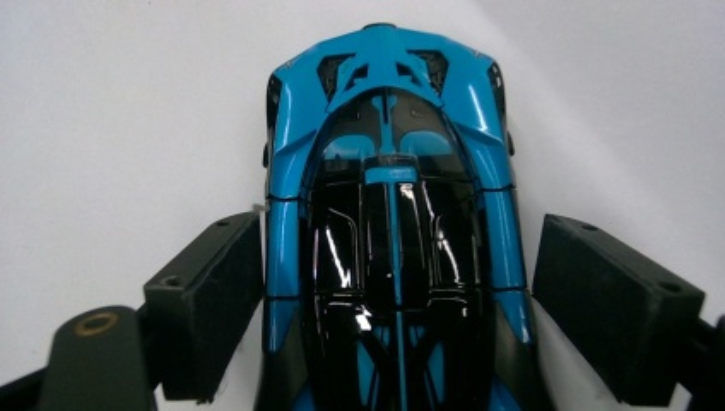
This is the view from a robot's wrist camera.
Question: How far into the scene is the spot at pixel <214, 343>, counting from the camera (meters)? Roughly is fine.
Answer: 0.07 m

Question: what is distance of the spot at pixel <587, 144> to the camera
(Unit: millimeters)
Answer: 121 mm

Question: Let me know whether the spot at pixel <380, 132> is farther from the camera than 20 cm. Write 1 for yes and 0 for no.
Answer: 0

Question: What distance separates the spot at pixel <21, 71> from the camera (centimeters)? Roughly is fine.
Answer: 14 cm

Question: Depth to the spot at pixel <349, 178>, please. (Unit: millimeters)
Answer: 80 mm

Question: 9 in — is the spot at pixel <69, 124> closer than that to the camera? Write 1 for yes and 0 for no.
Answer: 1

